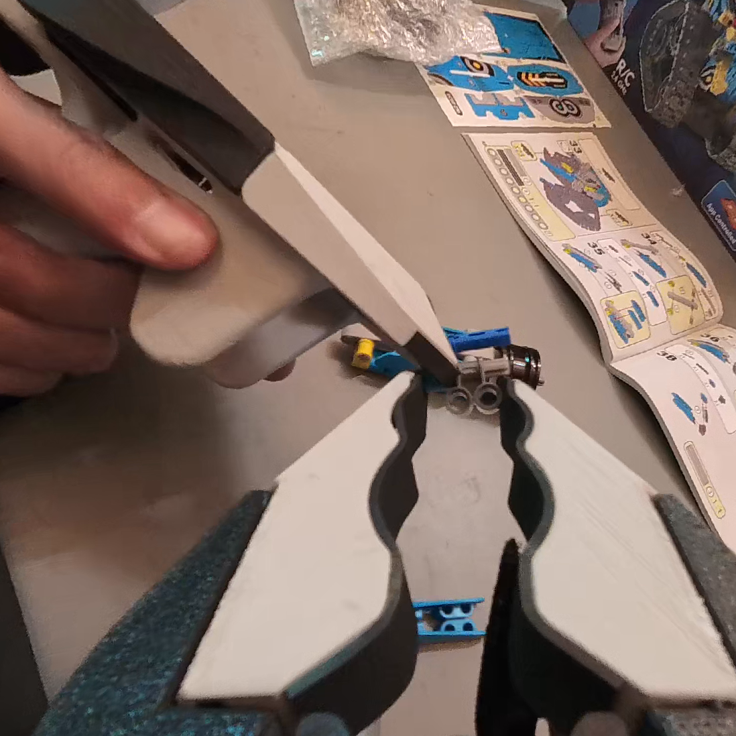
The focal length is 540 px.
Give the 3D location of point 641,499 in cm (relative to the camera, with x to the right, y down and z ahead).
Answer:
(4.7, 2.2, 8.3)

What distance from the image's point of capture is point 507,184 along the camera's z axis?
0.36 meters

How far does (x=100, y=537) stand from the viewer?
0.645 ft

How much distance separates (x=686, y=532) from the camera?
0.07 m

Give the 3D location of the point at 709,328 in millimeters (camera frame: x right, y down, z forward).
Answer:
(246, -29, 355)

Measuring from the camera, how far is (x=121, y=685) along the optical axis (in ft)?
0.22

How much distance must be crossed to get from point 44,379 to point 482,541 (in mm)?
171

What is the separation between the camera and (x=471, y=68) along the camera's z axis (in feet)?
1.38

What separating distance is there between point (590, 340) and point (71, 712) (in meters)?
0.31

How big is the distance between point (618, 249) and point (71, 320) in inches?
12.39

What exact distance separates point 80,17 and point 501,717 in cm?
24.0

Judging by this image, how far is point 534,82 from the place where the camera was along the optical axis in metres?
0.44

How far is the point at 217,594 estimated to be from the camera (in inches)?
3.02

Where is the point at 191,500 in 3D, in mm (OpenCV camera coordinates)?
(-62, 51, 210)

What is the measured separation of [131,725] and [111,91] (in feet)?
0.46

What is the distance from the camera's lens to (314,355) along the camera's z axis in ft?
0.84

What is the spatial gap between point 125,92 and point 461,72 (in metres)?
0.34

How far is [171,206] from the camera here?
0.14m
